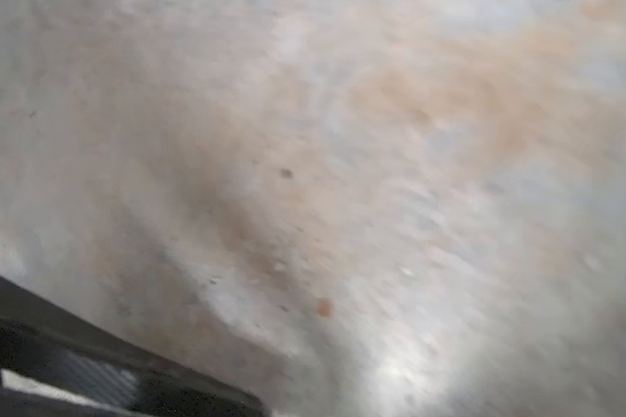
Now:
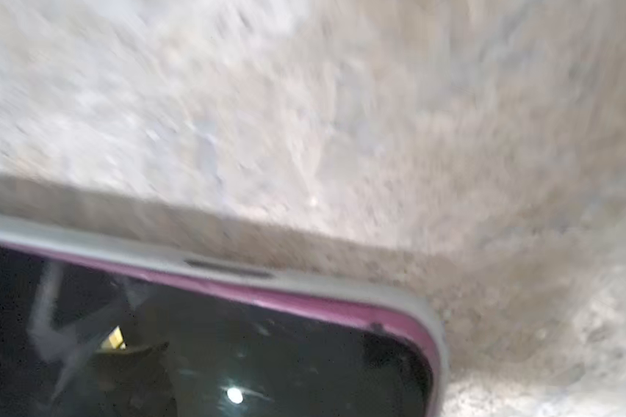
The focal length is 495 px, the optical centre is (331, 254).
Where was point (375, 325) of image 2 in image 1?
out of view
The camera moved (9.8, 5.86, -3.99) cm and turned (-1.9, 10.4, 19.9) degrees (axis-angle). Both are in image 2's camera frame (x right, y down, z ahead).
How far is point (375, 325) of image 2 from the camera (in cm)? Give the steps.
In image 1: out of view, so can't triangulate
Depth ≈ 10.8 cm
